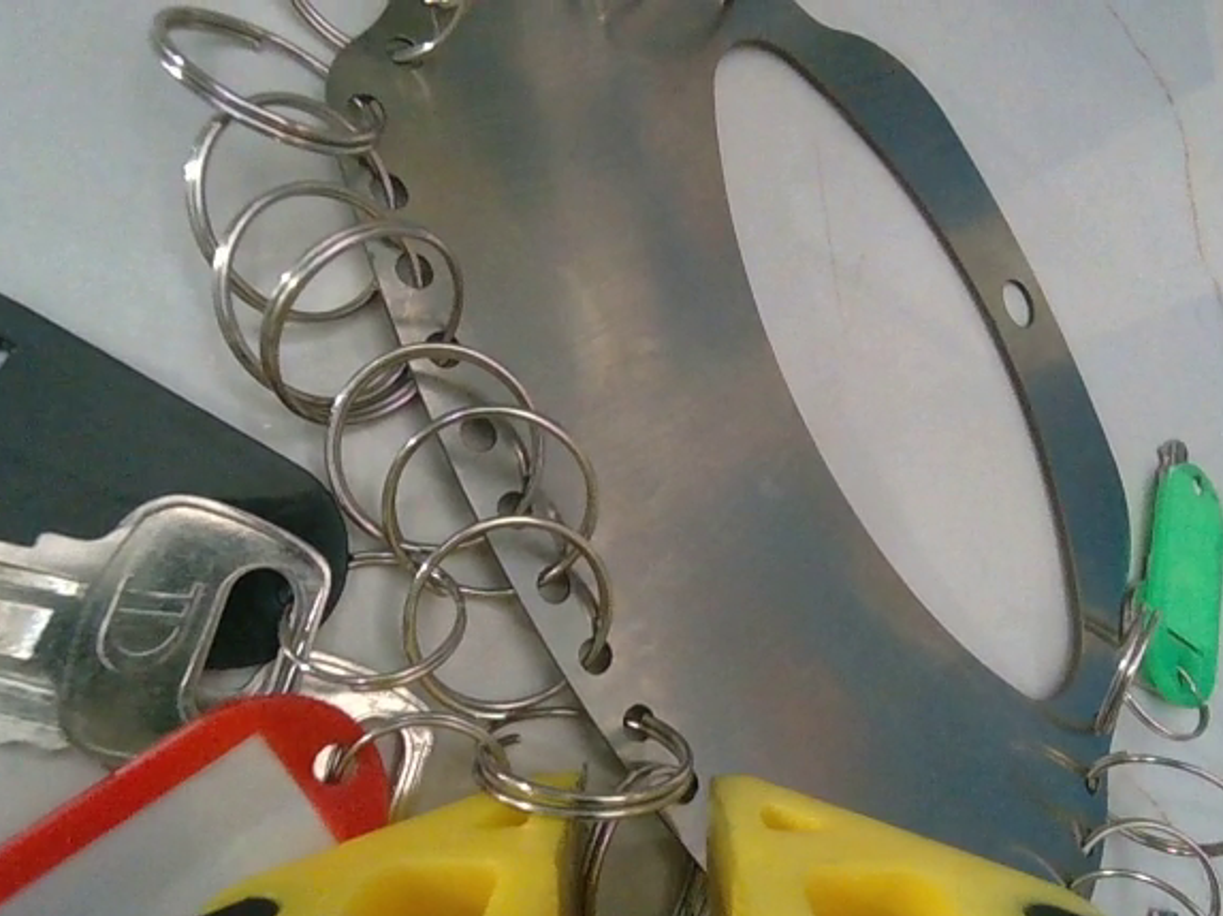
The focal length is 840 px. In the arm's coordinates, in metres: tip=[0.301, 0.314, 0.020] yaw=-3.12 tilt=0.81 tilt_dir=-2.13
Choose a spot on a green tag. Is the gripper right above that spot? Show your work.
Green tag: pixel (1183, 583)
Where the gripper would land: (646, 812)
Gap right in the image ≈ 0.120 m
Gap up in the image ≈ 0.032 m
Image right, in the arm's axes = (cos(yaw), sin(yaw)) = (cos(-3.12), sin(-3.12)) = (-1.000, -0.022)
Image up, in the arm's axes = (-sin(yaw), cos(yaw)) = (0.022, -1.000)
Move = gap right · image right + gap up · image up = 0.120 · (-1.000, -0.022) + 0.032 · (0.022, -1.000) = (-0.119, -0.035) m
Target = tip + move = (0.301, 0.314) + (-0.119, -0.035) = (0.182, 0.279) m
Distance to move = √((-0.119)² + (-0.035)²) = 0.124 m
Lined up (within 0.02 m)? 0.124 ≥ 0.02, so no
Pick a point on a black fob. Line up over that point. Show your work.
Black fob: pixel (84, 428)
Where the gripper would land: (646, 812)
Gap right in the image ≈ -0.057 m
Gap up in the image ≈ 0.037 m
Image right, in the arm's axes = (cos(yaw), sin(yaw)) = (cos(-3.12), sin(-3.12)) = (-1.000, -0.022)
Image up, in the arm's axes = (-sin(yaw), cos(yaw)) = (0.022, -1.000)
Move = gap right · image right + gap up · image up = -0.057 · (-1.000, -0.022) + 0.037 · (0.022, -1.000) = (0.058, -0.036) m
Target = tip + move = (0.301, 0.314) + (0.058, -0.036) = (0.359, 0.278) m
Distance to move = √(0.058² + (-0.036)²) = 0.068 m
Lined up before moving (within 0.02 m)? 0.068 ≥ 0.02, so no
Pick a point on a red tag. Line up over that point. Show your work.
Red tag: pixel (150, 820)
Where the gripper would land: (646, 812)
Gap right in the image ≈ -0.049 m
Gap up in the image ≈ 0.003 m
Image right, in the arm's axes = (cos(yaw), sin(yaw)) = (cos(-3.12), sin(-3.12)) = (-1.000, -0.022)
Image up, in the arm's axes = (-sin(yaw), cos(yaw)) = (0.022, -1.000)
Move = gap right · image right + gap up · image up = -0.049 · (-1.000, -0.022) + 0.003 · (0.022, -1.000) = (0.049, -0.002) m
Target = tip + move = (0.301, 0.314) + (0.049, -0.002) = (0.350, 0.312) m
Distance to move = √(0.049² + (-0.002)²) = 0.049 m
Lined up before moving (within 0.02 m)? 0.049 ≥ 0.02, so no
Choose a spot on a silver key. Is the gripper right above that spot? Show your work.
Silver key: pixel (171, 620)
Where the gripper would land: (646, 812)
Gap right in the image ≈ -0.049 m
Gap up in the image ≈ 0.020 m
Image right, in the arm's axes = (cos(yaw), sin(yaw)) = (cos(-3.12), sin(-3.12)) = (-1.000, -0.022)
Image up, in the arm's axes = (-sin(yaw), cos(yaw)) = (0.022, -1.000)
Move = gap right · image right + gap up · image up = -0.049 · (-1.000, -0.022) + 0.020 · (0.022, -1.000) = (0.049, -0.019) m
Target = tip + move = (0.301, 0.314) + (0.049, -0.019) = (0.350, 0.295) m
Distance to move = √(0.049² + (-0.019)²) = 0.053 m
Lined up (within 0.02 m)? 0.053 ≥ 0.02, so no
